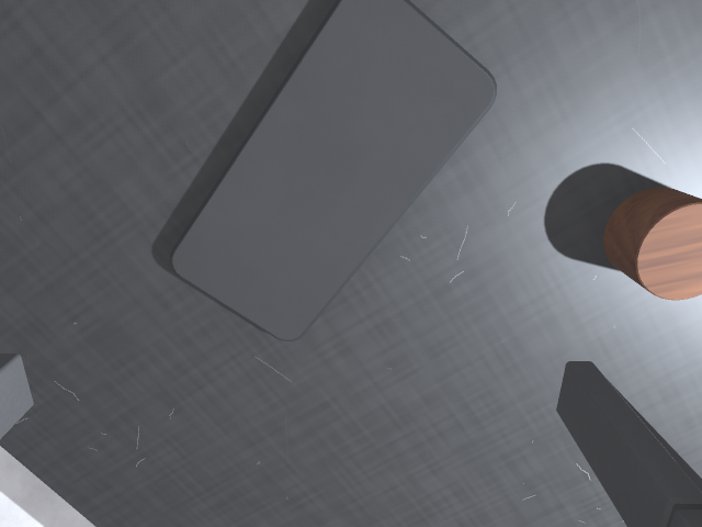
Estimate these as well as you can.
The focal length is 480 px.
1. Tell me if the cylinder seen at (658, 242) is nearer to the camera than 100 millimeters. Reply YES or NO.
NO
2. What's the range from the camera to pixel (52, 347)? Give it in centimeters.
25.6
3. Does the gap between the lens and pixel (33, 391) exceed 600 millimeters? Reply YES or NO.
NO
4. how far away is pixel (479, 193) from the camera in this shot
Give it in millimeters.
227
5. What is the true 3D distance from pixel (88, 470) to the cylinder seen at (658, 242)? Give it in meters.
0.325
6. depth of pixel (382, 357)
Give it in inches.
10.2
